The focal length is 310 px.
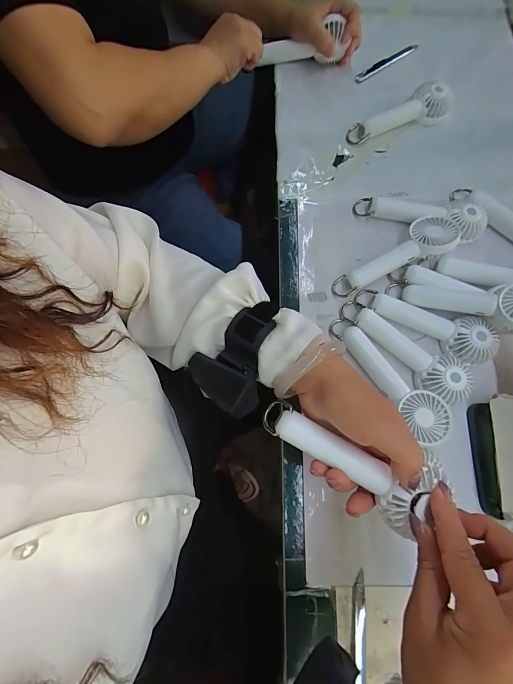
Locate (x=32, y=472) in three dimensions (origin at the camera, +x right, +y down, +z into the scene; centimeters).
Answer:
(-11.5, 6.7, 16.1)

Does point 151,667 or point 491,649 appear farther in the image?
point 151,667

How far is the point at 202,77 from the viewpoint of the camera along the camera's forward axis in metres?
0.390

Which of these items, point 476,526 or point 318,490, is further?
point 318,490

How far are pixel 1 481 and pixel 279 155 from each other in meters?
0.474

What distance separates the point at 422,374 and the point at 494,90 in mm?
483

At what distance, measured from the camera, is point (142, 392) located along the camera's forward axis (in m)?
0.211

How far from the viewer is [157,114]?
0.350 m

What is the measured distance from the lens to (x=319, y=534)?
32.4 centimetres

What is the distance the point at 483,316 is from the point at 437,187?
0.214 m

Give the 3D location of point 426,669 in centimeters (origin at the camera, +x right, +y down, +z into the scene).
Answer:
(9.4, 18.2, 17.4)

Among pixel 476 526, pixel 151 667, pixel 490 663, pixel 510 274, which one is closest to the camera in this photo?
pixel 490 663

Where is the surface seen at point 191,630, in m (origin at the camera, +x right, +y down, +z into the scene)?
(-0.101, 0.446, 0.483)

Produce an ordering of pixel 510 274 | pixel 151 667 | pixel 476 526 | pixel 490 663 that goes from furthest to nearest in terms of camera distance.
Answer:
1. pixel 151 667
2. pixel 510 274
3. pixel 476 526
4. pixel 490 663

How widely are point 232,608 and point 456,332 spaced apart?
54.3 cm

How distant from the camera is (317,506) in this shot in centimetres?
32.9

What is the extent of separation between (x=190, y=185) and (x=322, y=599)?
2.242ft

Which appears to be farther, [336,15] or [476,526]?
[336,15]

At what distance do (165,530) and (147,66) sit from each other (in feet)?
1.428

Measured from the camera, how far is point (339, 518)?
0.328 m

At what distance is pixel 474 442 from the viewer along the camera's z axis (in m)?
0.338

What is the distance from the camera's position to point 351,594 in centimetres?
30.6

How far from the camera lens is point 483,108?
470 mm
